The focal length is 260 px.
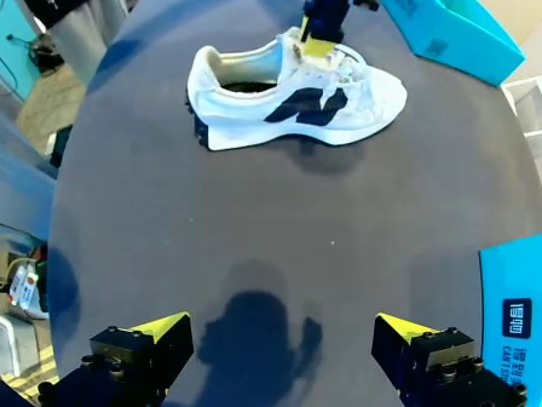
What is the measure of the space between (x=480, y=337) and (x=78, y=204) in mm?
625

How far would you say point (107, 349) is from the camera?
0.06 metres

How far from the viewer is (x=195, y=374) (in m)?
0.23

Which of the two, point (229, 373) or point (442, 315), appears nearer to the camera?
point (229, 373)

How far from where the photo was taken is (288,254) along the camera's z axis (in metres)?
0.28

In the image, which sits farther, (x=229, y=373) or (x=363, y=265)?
(x=363, y=265)

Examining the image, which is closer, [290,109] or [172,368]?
[172,368]

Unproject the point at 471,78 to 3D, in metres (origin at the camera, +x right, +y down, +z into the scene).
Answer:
(0.469, -0.317, 0.414)

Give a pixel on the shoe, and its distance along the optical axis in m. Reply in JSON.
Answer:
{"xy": [289, 99], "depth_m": 0.251}

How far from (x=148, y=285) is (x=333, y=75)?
12.18 inches

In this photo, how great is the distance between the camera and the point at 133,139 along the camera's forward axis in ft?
1.04

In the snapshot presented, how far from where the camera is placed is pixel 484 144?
1.152 feet

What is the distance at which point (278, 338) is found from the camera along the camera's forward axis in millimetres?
249

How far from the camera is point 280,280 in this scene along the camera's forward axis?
26.9 centimetres

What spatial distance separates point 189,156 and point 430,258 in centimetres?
34.0

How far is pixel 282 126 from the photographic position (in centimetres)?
29.7

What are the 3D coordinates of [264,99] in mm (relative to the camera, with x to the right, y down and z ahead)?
(-8, -106, 245)

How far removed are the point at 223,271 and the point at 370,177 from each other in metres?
0.22
